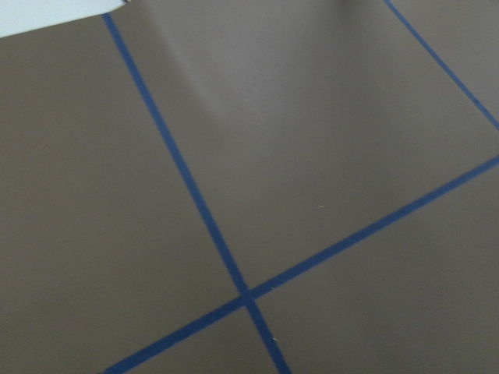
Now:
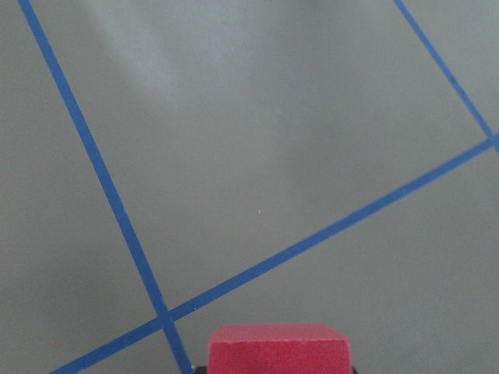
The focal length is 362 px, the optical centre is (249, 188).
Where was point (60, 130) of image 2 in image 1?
[146, 142]
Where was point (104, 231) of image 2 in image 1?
[189, 223]
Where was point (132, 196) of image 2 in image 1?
[210, 194]
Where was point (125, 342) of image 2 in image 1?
[216, 318]
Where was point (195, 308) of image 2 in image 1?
[273, 288]
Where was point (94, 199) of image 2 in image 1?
[179, 197]
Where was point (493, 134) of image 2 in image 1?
out of view
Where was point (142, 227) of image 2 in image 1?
[221, 220]
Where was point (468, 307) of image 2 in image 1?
out of view
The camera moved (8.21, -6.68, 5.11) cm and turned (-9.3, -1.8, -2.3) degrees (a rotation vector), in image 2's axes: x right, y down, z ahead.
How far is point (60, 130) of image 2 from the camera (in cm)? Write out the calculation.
In image 1: (146, 142)
Lens distortion: small
Corrected for the turn = (146, 142) rotated by (9.3, 1.8, 2.3) degrees = (158, 77)
Disparity in x = 158 - 60 = 98 px
Pixels from centre = 158 - 249 = -91 px
Depth = (focal length * move right - pixels from centre * move ahead) / disparity = (362 * 8.21 - (-91) * 5.11) / 98 = (2972.02 - (-465.01)) / 98 = 3437.03 / 98 = 35.1 cm
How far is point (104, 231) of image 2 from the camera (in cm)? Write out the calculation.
In image 1: (189, 223)
Lens distortion: small
Corrected for the turn = (189, 223) rotated by (9.3, 1.8, 2.3) degrees = (201, 162)
Disparity in x = 201 - 104 = 97 px
Pixels from centre = 201 - 249 = -48 px
Depth = (focal length * move right - pixels from centre * move ahead) / disparity = (362 * 8.21 - (-48) * 5.11) / 97 = (2972.02 - (-245.28)) / 97 = 3217.3 / 97 = 33.2 cm
